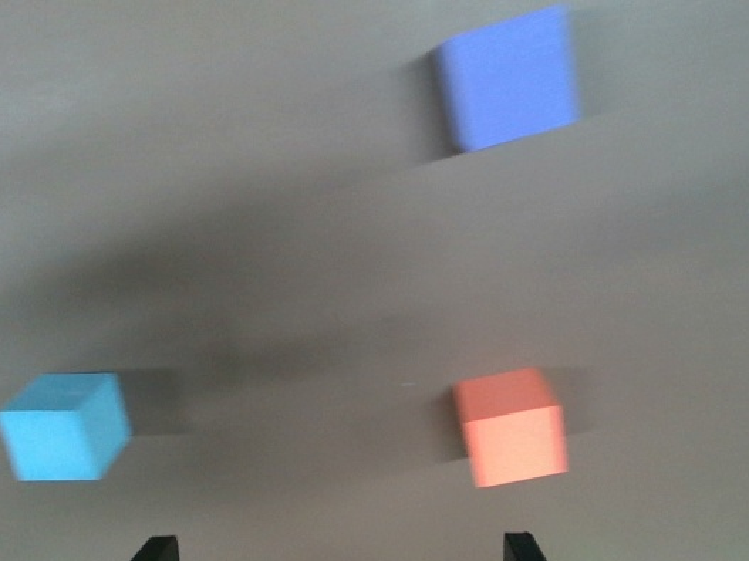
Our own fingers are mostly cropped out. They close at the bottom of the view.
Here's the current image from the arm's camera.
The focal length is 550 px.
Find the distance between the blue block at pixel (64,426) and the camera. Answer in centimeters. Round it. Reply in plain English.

About 39 cm.

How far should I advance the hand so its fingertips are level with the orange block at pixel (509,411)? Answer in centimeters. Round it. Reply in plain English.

Looks like 22 cm.

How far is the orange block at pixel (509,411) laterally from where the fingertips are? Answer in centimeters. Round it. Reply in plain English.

Should be 11 cm to the right.

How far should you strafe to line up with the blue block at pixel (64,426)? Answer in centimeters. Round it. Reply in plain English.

Roughly 21 cm to the left.

